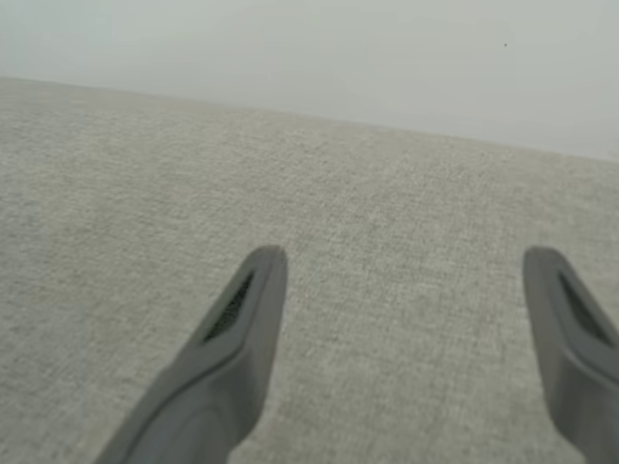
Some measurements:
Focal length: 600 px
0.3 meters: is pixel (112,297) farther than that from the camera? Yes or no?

No.

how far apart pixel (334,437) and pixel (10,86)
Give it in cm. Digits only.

32.2

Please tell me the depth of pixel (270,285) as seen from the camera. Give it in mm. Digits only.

102

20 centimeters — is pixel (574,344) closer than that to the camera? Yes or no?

Yes.

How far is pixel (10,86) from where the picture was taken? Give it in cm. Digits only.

36.1

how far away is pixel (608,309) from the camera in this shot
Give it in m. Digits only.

0.149

